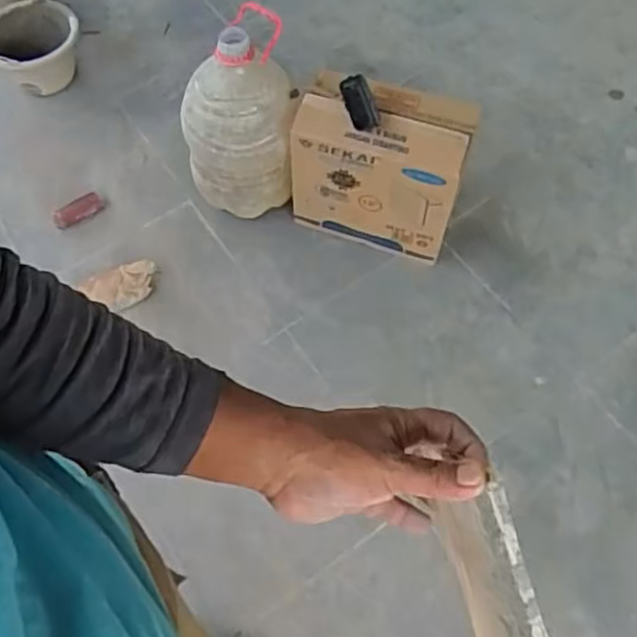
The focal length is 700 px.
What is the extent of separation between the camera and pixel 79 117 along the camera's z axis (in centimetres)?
178.5

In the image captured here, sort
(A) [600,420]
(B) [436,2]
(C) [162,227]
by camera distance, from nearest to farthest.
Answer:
(A) [600,420]
(C) [162,227]
(B) [436,2]

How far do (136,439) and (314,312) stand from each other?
111.6cm

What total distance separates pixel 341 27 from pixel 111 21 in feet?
2.334

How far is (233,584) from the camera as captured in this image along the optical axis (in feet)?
4.285

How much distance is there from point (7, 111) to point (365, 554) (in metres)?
1.423

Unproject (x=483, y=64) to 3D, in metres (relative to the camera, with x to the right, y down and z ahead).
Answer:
(0.437, -0.678, 1.819)

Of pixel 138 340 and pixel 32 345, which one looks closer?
pixel 32 345

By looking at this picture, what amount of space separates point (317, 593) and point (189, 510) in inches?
10.06

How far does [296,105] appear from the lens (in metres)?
1.330

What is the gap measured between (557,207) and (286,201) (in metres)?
0.620

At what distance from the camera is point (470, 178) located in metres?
1.654

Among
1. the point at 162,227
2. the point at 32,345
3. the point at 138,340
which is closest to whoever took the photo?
the point at 32,345

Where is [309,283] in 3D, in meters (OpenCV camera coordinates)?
(-0.025, -0.086, 1.561)

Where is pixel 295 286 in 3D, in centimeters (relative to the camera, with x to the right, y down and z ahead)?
(-5.5, -7.9, 156.6)

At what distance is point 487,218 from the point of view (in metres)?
1.638

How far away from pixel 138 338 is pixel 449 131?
974 mm

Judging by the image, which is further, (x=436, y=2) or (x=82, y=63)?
(x=436, y=2)

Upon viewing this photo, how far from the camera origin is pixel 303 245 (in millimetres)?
1584

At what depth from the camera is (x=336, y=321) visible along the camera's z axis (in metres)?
1.529

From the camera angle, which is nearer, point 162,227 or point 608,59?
point 162,227

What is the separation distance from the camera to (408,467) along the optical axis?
1.444 feet

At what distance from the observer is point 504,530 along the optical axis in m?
0.447
